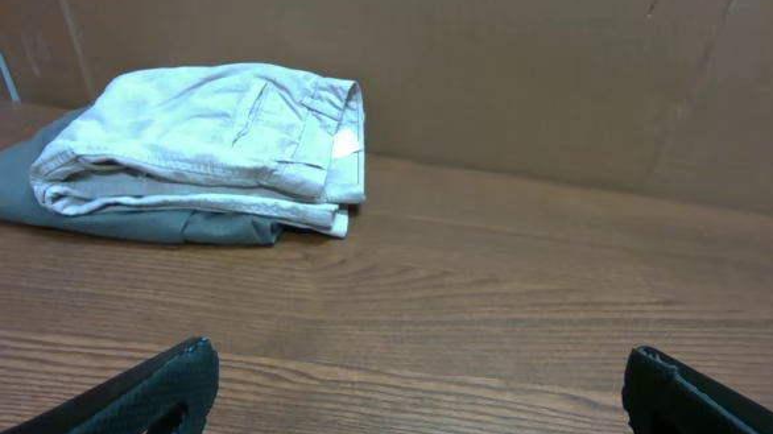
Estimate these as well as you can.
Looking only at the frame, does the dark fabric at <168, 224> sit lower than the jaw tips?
No.
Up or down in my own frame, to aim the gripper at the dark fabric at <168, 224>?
down
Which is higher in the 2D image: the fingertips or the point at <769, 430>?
The fingertips.
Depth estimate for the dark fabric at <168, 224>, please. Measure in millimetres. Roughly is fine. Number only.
362
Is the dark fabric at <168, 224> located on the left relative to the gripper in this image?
Yes.
